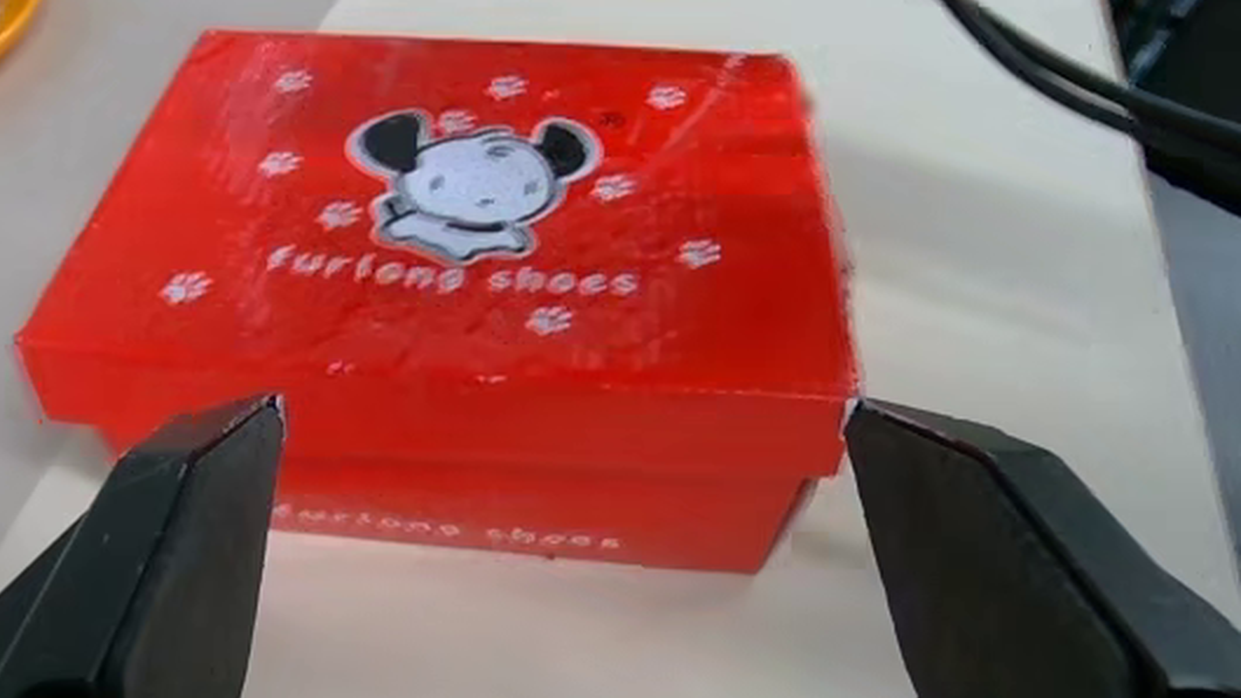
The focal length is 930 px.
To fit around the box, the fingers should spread 20 cm.
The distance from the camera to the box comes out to 23 cm.
